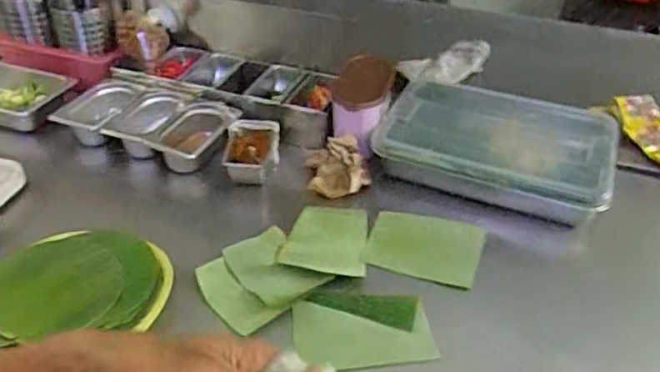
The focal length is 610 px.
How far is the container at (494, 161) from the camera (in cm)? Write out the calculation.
Endpoints: (373, 132), (614, 192)
Physical size ≈ 45.0 cm
Apparent size = √((614 - 373)² + (192 - 132)²) = 248 px
Distance from the camera = focal length · physical size / apparent size = 610 · 45.0 / 248 = 110.7 cm
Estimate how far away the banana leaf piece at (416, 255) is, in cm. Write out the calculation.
Endpoints: (369, 232), (480, 259)
Physical size ≈ 17.7 cm
Apparent size = √((480 - 369)² + (259 - 232)²) = 114 px
Distance from the camera = focal length · physical size / apparent size = 610 · 17.7 / 114 = 94.7 cm
